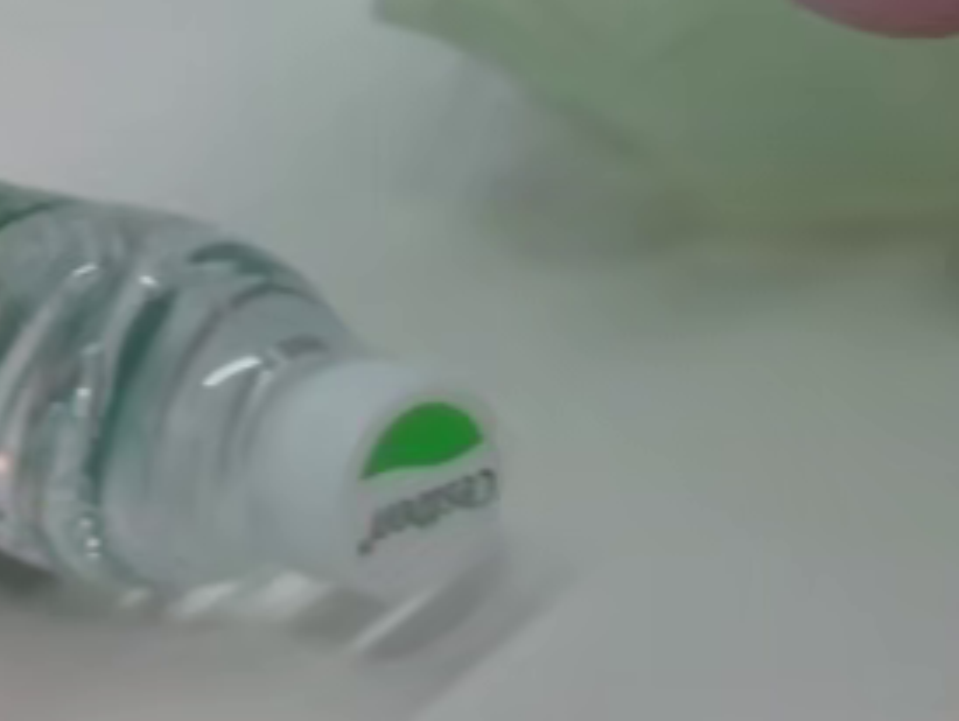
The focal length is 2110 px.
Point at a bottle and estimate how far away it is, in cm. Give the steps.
Position in the image: (110, 386)
Edge pixels: (84, 578), (159, 215)
Size in the image = √((159 − 84)² + (578 − 215)²) = 371 px
Actual size ≈ 5.8 cm
Distance = focal length × actual size / size in the image = 2110 × 5.8 / 371 = 33.0 cm
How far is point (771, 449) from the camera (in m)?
0.338
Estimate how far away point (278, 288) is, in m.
0.331
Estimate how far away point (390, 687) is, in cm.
30.7
